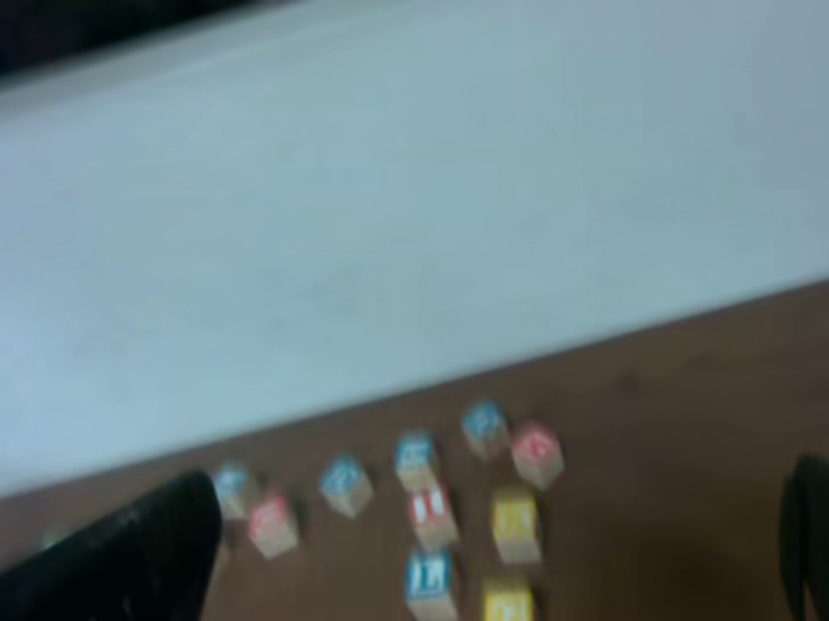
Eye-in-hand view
<question>sideways offset the cube seen at (346, 483) vs gripper
No need to be exact. Tell me briefly.</question>
<answer>Roughly 0.13 meters to the left.</answer>
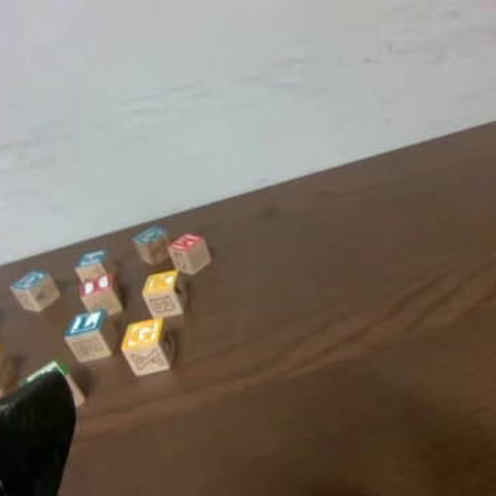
<question>sideways offset the cube seen at (90, 335) vs gripper
No need to be exact. Tell me briefly.</question>
<answer>Roughly 0.17 meters to the left.</answer>
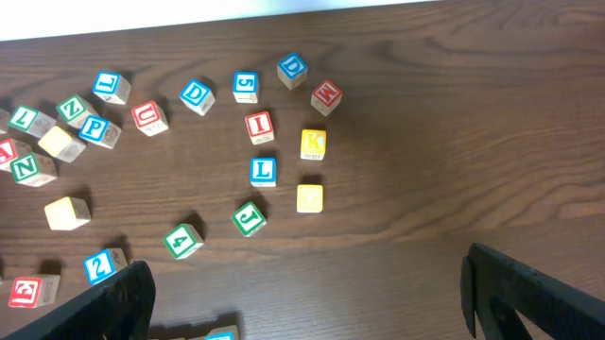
<question>sideways offset the cube seen at (112, 86) vs gripper
No need to be exact. Tell me briefly.</question>
<answer>Roughly 0.25 meters to the left.</answer>
